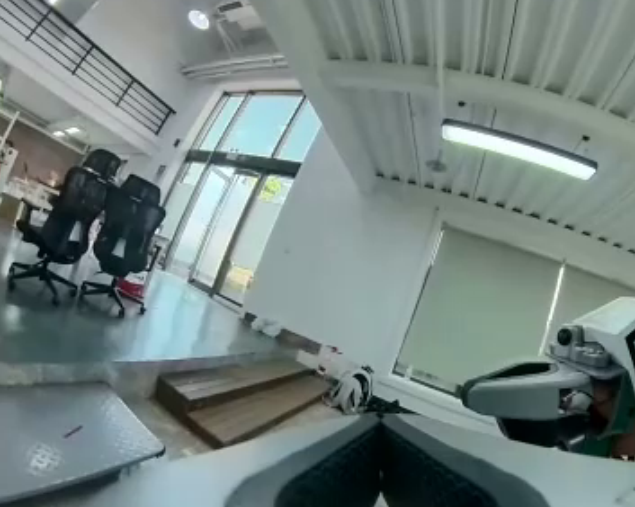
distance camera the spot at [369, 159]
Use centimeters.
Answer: 332.0
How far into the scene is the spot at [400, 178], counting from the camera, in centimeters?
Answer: 349.6
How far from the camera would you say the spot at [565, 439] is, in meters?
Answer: 0.138
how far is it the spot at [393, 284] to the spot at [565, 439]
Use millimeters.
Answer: 3224
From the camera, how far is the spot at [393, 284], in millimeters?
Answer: 3272
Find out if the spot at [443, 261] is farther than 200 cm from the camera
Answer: yes
